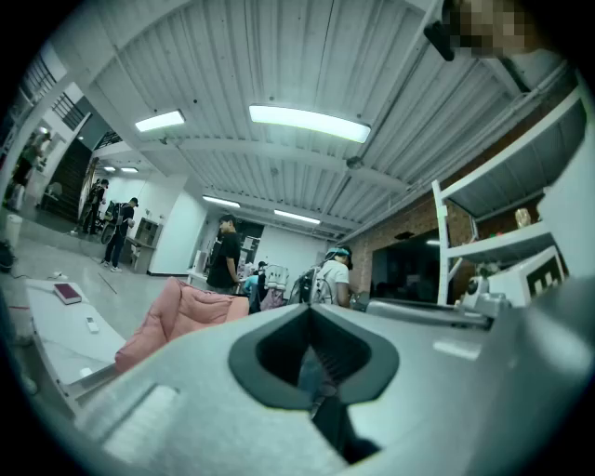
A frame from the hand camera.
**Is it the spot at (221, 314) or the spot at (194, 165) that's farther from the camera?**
The spot at (194, 165), it's more distant.

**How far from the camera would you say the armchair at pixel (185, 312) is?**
That's 0.72 metres.

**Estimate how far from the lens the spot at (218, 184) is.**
Estimated at 3.40 metres.

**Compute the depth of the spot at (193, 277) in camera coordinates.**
Estimated at 1.62 metres.

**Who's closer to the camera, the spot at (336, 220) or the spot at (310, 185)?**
The spot at (310, 185) is the nearer one.

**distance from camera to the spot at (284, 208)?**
About 3.83 metres from the camera.

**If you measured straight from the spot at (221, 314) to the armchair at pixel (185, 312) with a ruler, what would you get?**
Roughly 0.26 metres.

